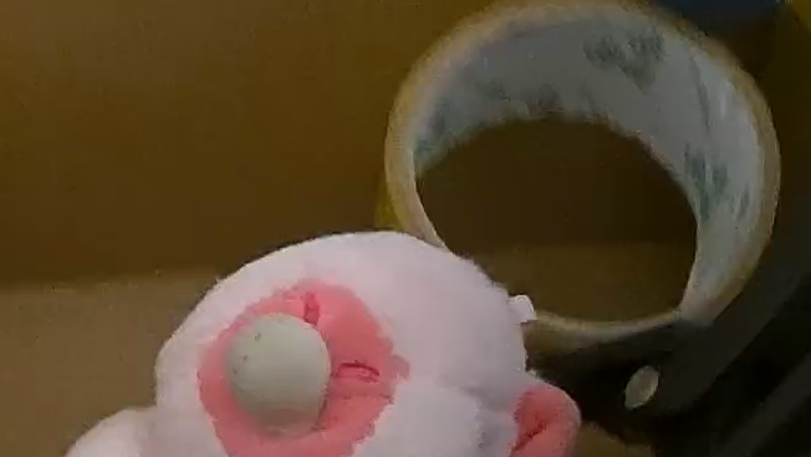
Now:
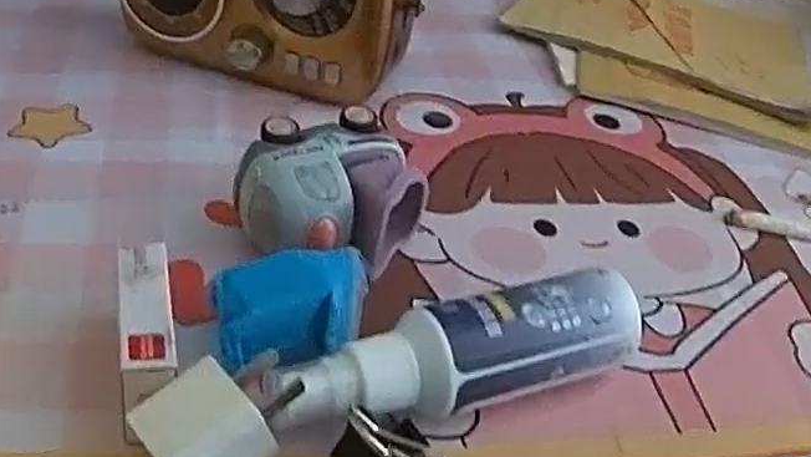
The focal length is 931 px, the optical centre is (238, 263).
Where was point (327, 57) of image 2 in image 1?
out of view
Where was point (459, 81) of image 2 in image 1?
out of view
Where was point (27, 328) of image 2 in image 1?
out of view
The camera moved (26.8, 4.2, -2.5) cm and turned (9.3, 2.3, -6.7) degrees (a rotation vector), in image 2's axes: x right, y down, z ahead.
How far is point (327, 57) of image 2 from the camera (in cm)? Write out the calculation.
In image 1: out of view, so can't triangulate
Depth ≈ 39.5 cm
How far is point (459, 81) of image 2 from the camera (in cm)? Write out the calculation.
In image 1: out of view, so can't triangulate
Depth ≈ 43.6 cm
